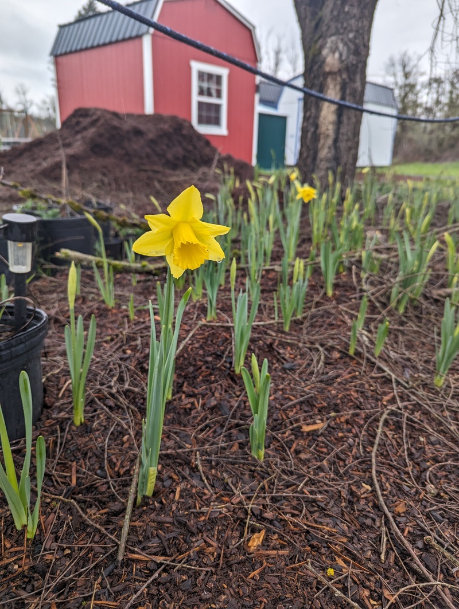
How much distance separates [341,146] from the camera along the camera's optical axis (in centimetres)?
370

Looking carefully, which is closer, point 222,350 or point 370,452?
point 370,452

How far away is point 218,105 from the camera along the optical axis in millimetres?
10234

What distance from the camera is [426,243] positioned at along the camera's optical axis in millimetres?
2500

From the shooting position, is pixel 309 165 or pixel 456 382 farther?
pixel 309 165

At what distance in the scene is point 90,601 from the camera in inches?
34.1

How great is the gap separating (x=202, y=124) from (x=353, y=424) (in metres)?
9.92

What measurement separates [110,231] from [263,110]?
16109mm

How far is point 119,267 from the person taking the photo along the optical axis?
2605 mm

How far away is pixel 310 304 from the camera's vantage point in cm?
235

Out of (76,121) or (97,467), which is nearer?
(97,467)

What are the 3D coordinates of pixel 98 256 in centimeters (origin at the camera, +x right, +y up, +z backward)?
(-93, 34, -285)

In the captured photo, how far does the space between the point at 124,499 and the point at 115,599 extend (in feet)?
0.87

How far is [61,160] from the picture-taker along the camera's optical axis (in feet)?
18.1

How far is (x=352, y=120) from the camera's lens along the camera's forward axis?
362 cm

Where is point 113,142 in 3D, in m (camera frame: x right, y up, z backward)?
(-1.75, 2.46, -6.04)

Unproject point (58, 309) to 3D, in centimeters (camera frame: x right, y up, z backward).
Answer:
(-99, -3, -231)

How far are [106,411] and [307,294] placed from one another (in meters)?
1.45

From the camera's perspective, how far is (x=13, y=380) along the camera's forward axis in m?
1.23

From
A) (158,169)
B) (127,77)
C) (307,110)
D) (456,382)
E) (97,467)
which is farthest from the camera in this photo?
(127,77)

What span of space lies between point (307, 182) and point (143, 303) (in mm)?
2306

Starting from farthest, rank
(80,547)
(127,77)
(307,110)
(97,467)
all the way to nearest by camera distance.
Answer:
(127,77) > (307,110) > (97,467) > (80,547)

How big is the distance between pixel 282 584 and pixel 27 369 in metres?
0.96
